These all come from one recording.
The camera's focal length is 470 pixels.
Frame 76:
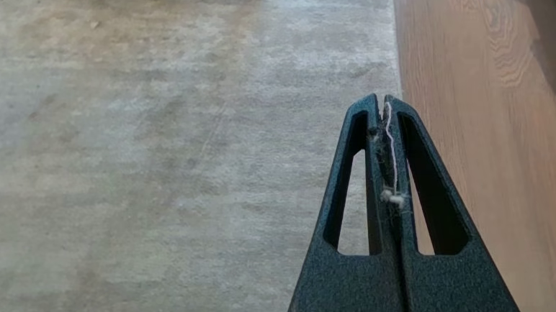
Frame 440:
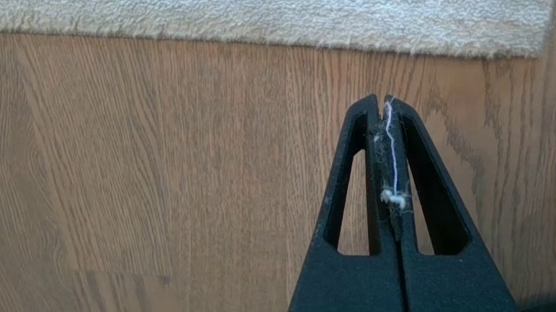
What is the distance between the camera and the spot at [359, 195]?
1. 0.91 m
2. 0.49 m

2

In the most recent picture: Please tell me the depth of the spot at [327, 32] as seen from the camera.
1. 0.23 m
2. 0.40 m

2

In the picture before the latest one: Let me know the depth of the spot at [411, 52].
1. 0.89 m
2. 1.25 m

2

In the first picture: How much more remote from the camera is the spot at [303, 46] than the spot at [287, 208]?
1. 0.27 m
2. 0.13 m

1

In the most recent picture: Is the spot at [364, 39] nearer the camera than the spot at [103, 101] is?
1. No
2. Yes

2

